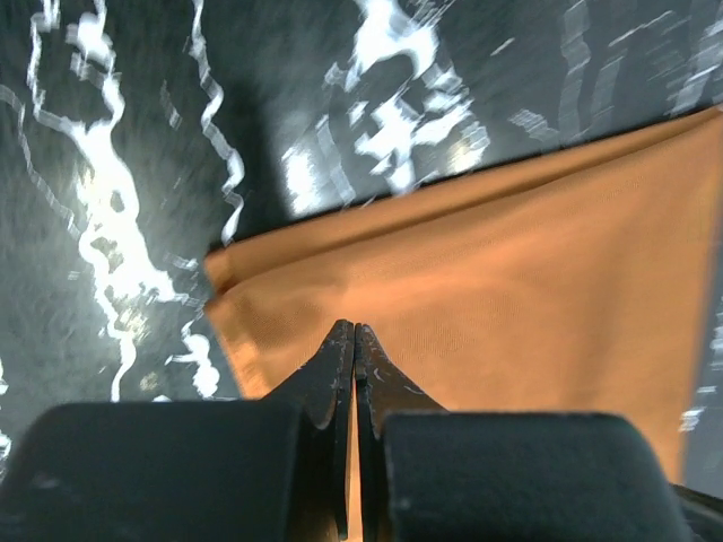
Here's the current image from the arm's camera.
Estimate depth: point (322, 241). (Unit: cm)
It's 17.0 centimeters away.

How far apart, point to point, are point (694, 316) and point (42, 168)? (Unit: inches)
Looks like 12.6 inches.

